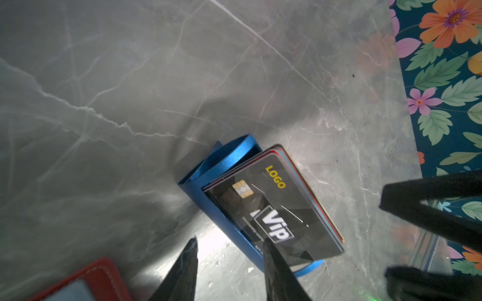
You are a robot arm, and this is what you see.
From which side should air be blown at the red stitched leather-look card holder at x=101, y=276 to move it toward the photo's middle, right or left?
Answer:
Left.
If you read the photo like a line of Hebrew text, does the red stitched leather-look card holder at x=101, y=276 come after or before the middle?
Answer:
After.
